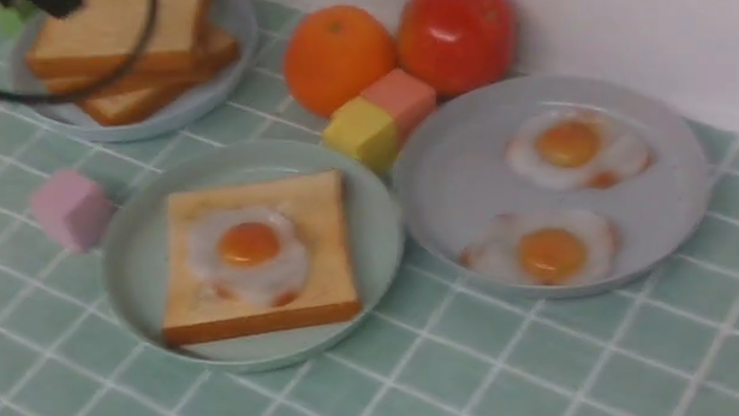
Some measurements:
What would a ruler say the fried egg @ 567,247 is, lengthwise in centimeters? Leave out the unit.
8.7

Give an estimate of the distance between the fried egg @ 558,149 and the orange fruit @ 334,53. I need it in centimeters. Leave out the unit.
15.7

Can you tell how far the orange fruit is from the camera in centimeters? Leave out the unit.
71.0

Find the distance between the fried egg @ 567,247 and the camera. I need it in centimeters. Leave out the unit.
63.6

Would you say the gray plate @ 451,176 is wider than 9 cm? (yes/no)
Yes

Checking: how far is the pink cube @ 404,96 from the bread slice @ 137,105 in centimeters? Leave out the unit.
18.6

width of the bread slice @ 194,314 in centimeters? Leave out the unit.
10.9

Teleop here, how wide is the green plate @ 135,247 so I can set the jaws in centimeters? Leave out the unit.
18.5

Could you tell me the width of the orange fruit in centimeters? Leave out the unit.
7.3

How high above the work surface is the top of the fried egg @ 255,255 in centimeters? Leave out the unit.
3.3

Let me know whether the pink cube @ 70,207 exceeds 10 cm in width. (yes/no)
No

